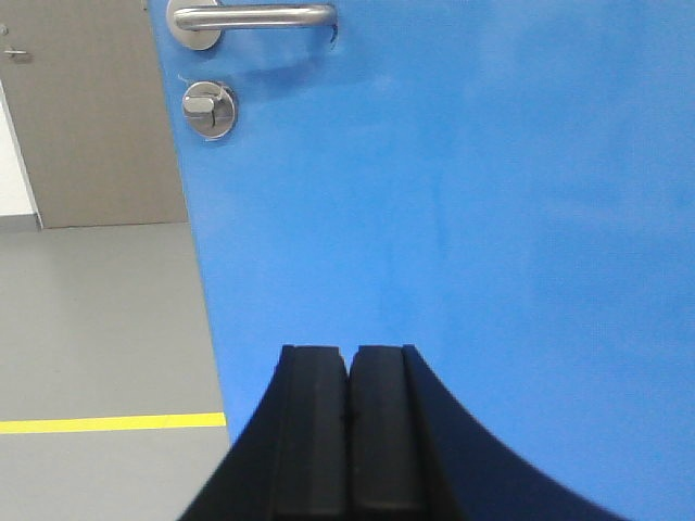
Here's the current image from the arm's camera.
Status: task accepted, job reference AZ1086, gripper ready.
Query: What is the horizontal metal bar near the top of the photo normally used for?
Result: It is a handle, normally used for opening and closing a door.
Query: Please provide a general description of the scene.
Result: A large blue door with a metal lever handle and a round lock fitting fills most of the view. To its left, a grey floor with a yellow line leads to a brownish-grey door in the background. Dark gripper fingers are visible at the bottom of the photo.
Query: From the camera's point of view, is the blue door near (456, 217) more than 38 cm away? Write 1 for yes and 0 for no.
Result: 1
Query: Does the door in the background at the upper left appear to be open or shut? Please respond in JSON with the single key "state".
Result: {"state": "shut"}
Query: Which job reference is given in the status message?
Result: The job reference given in the status message is AZ1086.
